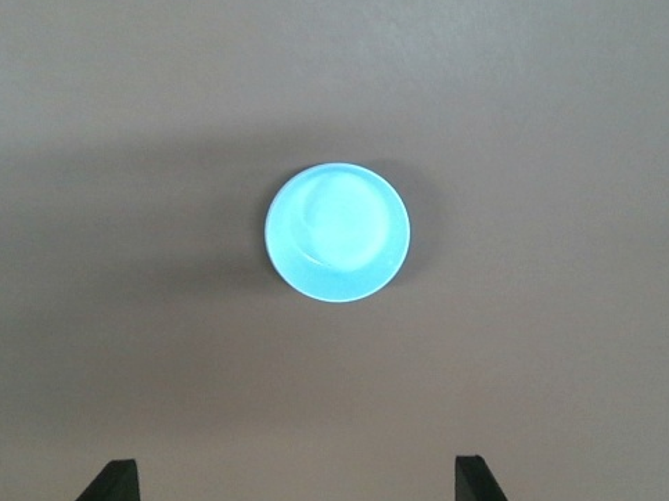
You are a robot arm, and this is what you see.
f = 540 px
What is the Euclidean distance between the spot at [230, 269] and the blue bowl near [337, 233], in cm?
=> 10.8
Is the camera closer to the spot at [439, 38] than to the spot at [585, 397]?
=> Yes
Give the depth of the blue bowl near [337, 233] relative to the camera. Use cm.
=> 49.8
Depth reading at the spot at [489, 284], in cm?
=> 51.5
